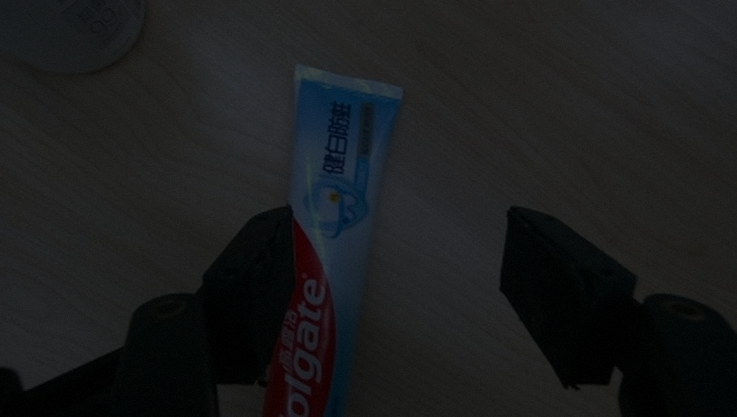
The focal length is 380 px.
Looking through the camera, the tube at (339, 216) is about 18 cm away.
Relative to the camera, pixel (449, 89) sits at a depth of 22 cm.
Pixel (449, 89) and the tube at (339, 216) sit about 10 cm from each other.
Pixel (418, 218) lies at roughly 21 cm from the camera.
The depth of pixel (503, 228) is 21 cm.
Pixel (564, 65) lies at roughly 23 cm from the camera.
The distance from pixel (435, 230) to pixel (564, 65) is 13 cm.
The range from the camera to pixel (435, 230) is 21 cm.
